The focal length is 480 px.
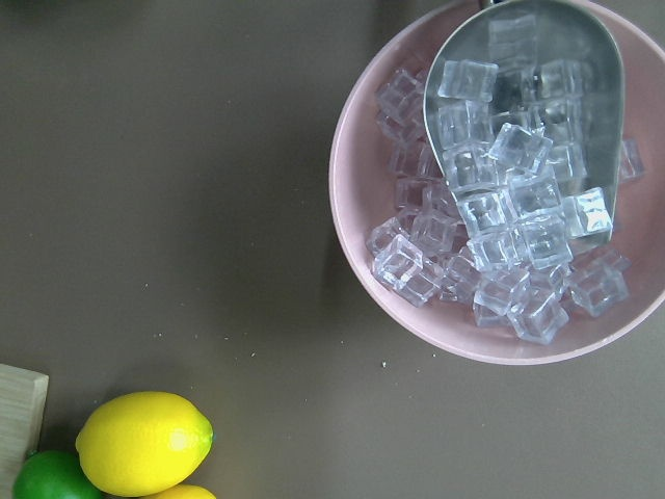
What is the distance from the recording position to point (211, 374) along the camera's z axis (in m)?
0.37

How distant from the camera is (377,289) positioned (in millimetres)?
273

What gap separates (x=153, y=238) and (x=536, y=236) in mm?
272

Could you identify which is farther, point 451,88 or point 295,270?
point 295,270

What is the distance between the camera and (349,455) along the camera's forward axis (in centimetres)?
36.3

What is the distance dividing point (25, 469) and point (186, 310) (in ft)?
0.51

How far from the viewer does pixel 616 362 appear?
1.146ft

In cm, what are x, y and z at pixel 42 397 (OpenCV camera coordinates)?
(-22.5, 11.6, 37.0)

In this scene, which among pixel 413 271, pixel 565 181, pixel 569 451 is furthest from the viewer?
pixel 569 451

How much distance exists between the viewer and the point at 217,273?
0.37 m

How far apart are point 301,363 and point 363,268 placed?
125 millimetres

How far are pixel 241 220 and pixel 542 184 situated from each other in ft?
0.70

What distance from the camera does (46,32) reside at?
0.37 meters

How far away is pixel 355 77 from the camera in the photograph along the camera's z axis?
1.177 feet

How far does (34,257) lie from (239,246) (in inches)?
6.45

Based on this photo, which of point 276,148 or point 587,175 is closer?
point 587,175

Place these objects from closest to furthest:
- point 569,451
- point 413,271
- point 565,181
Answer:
point 565,181 < point 413,271 < point 569,451

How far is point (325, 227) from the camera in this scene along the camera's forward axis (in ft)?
1.19

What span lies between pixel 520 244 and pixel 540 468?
19.3 cm

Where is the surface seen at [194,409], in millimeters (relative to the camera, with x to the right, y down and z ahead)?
(-100, 116, 346)

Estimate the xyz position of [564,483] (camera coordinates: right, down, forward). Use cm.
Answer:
(17.0, 17.4, 35.2)

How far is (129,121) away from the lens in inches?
14.59

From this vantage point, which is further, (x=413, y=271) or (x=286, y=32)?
(x=286, y=32)
